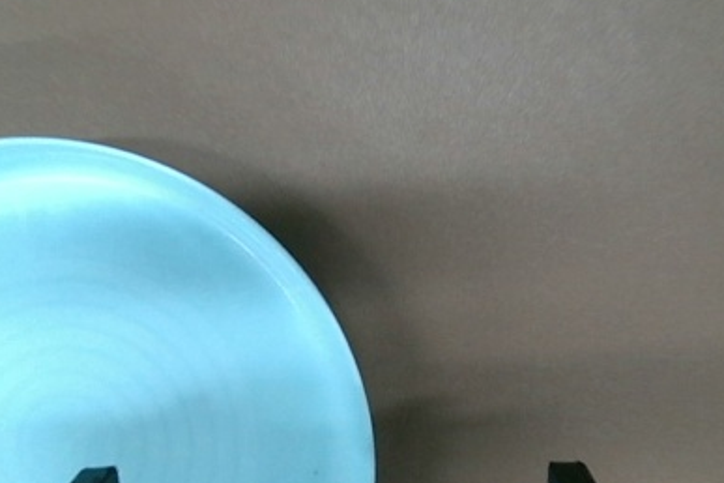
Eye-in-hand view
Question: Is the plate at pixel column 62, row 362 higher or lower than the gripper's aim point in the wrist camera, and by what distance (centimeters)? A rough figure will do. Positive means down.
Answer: -1

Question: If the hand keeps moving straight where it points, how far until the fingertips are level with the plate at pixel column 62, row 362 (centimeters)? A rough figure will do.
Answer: 5

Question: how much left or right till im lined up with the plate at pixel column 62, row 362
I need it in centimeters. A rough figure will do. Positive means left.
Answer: +8

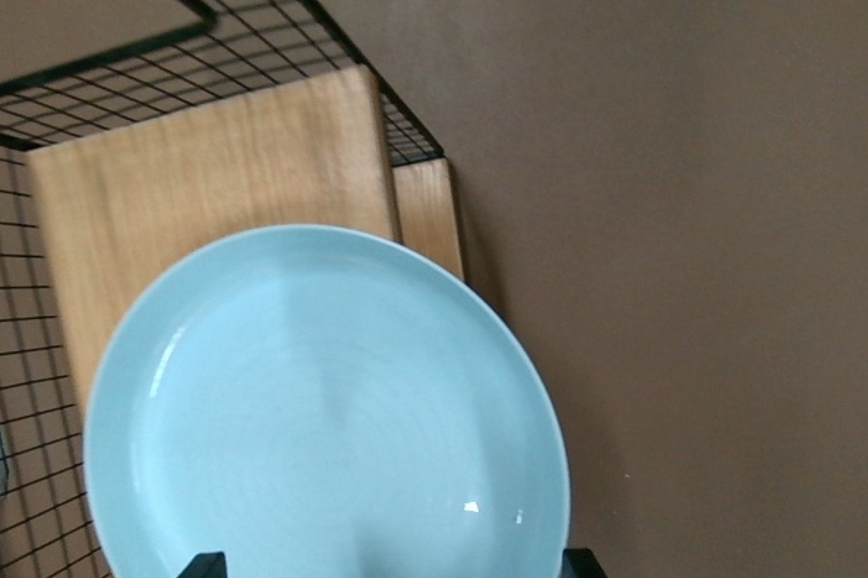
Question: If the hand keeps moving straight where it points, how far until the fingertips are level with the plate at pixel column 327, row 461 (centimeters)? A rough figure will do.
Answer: 4

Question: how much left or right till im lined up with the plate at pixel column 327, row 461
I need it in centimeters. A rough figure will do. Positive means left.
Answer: +3

